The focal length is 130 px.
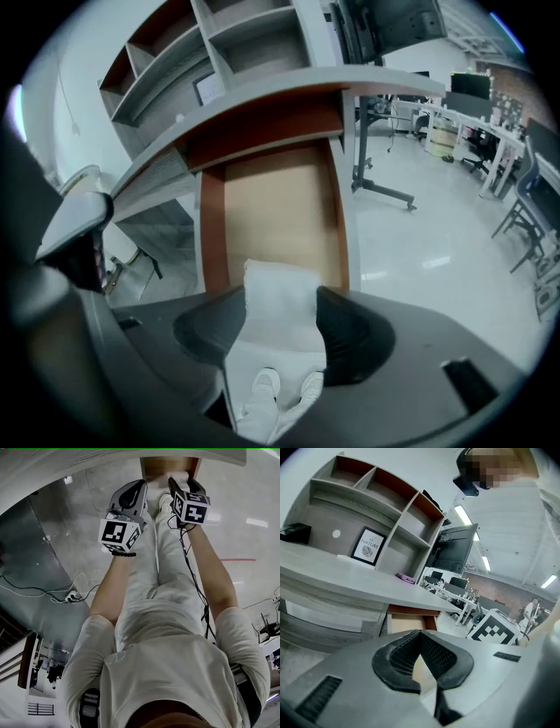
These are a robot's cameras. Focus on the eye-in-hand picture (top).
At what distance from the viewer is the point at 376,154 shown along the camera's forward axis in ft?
4.601

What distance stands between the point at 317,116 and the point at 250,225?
17.2 cm

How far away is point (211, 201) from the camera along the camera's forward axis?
187mm

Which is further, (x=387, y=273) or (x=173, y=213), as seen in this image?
(x=387, y=273)

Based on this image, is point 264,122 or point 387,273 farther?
point 387,273

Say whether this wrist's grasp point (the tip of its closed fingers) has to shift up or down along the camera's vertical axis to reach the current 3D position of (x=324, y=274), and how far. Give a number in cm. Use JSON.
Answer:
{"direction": "down", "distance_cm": 2.4}

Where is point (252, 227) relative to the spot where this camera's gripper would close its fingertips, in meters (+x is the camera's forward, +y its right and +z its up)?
(0.094, -0.036, 0.040)

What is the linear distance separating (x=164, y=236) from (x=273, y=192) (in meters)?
0.770

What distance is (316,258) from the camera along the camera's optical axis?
0.578 ft

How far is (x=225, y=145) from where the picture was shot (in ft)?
0.469

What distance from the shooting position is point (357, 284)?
113 mm

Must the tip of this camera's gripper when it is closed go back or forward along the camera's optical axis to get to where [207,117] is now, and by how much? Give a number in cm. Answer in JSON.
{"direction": "back", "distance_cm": 2.2}

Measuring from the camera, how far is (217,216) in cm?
19.6

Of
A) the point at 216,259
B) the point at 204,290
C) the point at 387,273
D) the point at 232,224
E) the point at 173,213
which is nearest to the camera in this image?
the point at 204,290

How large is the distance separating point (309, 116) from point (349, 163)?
72 mm

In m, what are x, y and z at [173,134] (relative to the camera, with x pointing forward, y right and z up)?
(0.093, -0.104, 0.083)

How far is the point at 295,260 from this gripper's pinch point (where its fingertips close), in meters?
0.081

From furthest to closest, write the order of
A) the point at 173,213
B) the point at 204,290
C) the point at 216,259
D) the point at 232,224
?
the point at 173,213, the point at 232,224, the point at 216,259, the point at 204,290

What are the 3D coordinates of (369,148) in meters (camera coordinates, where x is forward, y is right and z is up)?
(1.463, 1.225, 0.966)

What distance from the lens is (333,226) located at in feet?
0.573

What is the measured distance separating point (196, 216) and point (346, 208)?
185 mm

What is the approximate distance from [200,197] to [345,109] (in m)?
0.202

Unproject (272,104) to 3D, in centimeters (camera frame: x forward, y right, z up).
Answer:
(12.1, -1.0, 13.2)

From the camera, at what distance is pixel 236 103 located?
77 millimetres

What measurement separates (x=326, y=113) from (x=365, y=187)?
106.2cm

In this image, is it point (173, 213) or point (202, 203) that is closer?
point (202, 203)

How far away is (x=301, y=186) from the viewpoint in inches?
7.49
